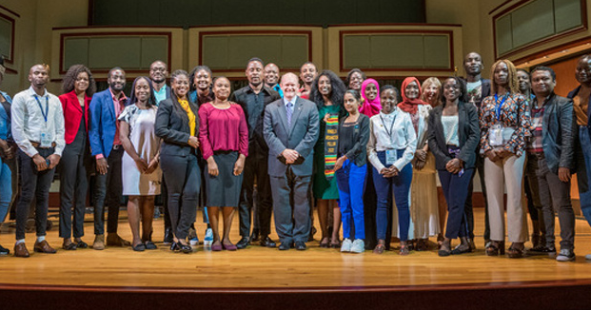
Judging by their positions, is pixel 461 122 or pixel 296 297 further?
pixel 461 122

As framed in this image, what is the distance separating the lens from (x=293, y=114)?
3.65m

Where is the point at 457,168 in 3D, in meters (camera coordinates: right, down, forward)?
(1.18, 0.10, 3.48)

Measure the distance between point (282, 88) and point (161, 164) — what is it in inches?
44.6

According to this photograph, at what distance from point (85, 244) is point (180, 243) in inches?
36.8

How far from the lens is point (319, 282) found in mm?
2375

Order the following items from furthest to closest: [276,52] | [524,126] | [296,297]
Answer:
[276,52] → [524,126] → [296,297]

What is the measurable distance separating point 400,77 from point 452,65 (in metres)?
0.95

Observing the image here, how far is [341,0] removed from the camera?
9.67m

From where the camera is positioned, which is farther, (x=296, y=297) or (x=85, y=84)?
(x=85, y=84)

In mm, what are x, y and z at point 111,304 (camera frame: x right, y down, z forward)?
(-844, 688, 2070)

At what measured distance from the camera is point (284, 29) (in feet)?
29.1

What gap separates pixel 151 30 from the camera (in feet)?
28.8

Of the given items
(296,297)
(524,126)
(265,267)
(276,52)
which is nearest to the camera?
(296,297)

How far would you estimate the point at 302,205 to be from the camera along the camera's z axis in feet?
11.9

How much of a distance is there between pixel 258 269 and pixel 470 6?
26.6 ft

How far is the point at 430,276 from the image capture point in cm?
260

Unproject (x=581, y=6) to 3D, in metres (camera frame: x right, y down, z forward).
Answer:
(3.66, -1.91, 6.21)

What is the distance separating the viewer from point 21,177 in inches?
127

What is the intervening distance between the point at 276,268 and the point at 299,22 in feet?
25.0

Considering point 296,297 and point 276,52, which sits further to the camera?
point 276,52

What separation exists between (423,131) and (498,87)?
623 millimetres

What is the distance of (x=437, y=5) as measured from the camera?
921 cm
